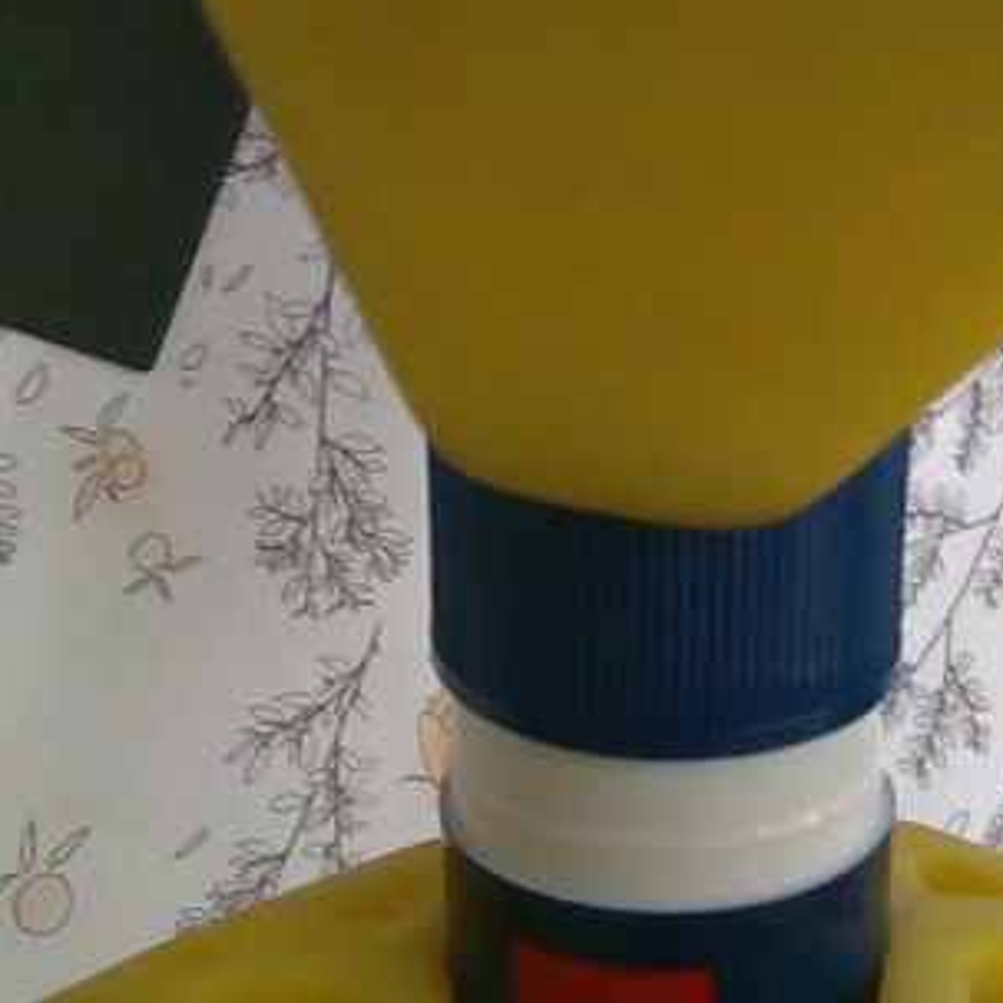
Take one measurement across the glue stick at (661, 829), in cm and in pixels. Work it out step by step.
Physical span ≈ 2.4 cm
Endpoints: (445, 829), (892, 829)
Apparent span = 892 - 445 = 447 px
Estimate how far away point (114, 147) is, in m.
0.199
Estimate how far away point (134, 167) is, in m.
0.200
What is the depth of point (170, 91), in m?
0.203
